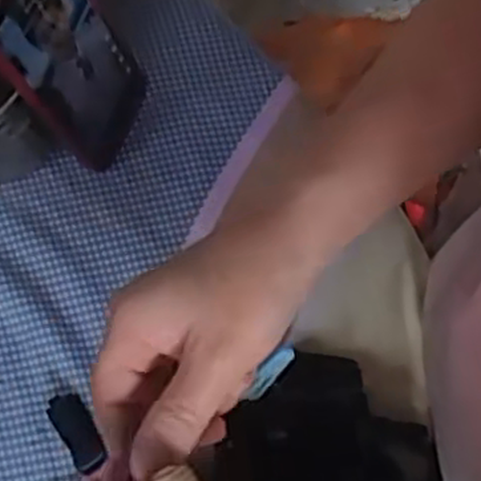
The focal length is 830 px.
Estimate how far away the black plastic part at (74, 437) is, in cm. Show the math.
Edge pixels: (57, 395), (97, 469)
Actual span ~ 5.0 cm
Span in the image = sqrt((97 - 57)**2 + (469 - 395)**2) = 84 px
Depth = focal length * actual span / span in the image = 830 * 5.0 / 84 = 49.4 cm
